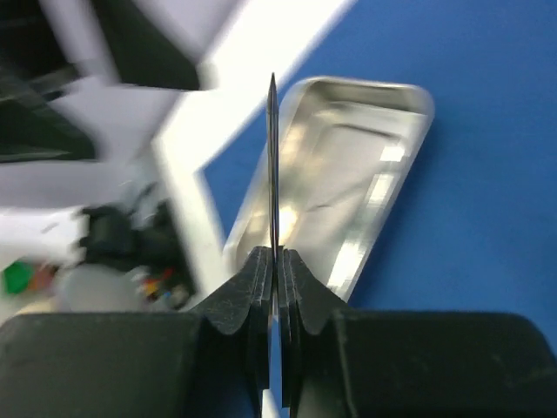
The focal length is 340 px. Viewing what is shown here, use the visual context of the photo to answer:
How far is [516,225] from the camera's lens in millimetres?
247

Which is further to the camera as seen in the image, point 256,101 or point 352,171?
point 256,101

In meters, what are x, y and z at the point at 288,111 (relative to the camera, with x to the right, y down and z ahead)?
(0.013, -0.107, 0.383)

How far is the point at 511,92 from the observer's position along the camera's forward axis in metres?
0.268

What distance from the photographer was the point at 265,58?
501 mm

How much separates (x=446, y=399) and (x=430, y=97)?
33.2cm

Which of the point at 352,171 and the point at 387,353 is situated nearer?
the point at 387,353

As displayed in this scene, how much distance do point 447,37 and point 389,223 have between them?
18.0cm

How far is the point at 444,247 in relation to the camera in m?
0.277

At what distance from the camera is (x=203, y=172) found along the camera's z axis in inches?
21.56

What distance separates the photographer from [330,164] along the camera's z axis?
1.244 feet

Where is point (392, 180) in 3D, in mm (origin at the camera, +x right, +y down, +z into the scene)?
(99, -23, 291)

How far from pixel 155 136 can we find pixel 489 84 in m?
0.615

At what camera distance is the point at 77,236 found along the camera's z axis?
0.448 meters

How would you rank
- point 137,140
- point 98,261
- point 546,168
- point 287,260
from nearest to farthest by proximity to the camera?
point 287,260
point 546,168
point 98,261
point 137,140

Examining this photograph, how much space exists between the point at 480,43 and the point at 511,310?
0.220 meters

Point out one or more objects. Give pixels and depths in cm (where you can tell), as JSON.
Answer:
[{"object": "tray", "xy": [348, 165], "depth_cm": 36.1}, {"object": "thin metal instrument", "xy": [272, 157]}]

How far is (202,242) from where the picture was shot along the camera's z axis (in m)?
0.514
